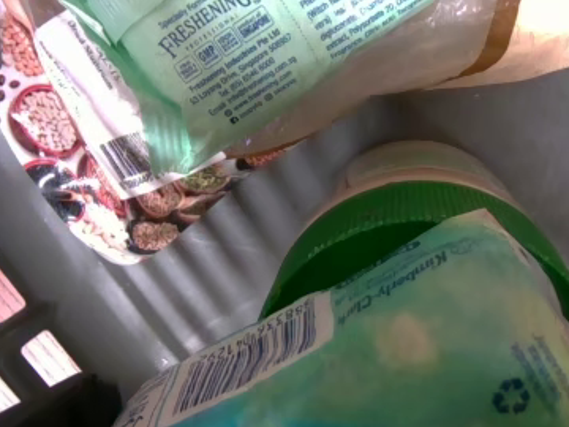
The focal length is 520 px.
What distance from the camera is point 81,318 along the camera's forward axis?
0.644ft

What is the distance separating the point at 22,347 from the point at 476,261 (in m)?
0.159

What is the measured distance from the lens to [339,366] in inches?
2.66

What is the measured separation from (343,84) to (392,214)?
0.166ft

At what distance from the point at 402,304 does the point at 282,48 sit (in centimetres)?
6.2

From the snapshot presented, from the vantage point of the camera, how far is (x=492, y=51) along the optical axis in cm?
13.3

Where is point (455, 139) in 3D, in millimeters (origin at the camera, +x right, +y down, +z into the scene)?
(55, -24, 160)

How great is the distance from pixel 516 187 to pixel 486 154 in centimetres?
1.5

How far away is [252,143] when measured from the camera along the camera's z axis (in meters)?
0.142

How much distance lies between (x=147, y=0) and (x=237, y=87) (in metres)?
0.023

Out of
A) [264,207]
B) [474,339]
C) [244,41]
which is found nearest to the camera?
[474,339]

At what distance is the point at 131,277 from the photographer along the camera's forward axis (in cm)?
19.8

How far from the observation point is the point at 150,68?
0.108 metres

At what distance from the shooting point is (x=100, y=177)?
16.3 centimetres

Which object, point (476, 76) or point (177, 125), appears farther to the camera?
point (476, 76)

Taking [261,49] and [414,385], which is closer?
[414,385]

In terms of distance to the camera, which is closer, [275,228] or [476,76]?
[476,76]

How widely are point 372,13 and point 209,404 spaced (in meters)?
0.081

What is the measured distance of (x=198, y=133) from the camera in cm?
11.5

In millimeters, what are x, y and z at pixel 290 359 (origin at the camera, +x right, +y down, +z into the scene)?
(1, 21, 73)

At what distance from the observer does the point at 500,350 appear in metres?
0.061

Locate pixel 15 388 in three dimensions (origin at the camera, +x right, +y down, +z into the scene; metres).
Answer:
(-0.082, 0.054, 0.170)

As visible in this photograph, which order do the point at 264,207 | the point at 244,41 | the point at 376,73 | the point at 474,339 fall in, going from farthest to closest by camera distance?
1. the point at 264,207
2. the point at 376,73
3. the point at 244,41
4. the point at 474,339
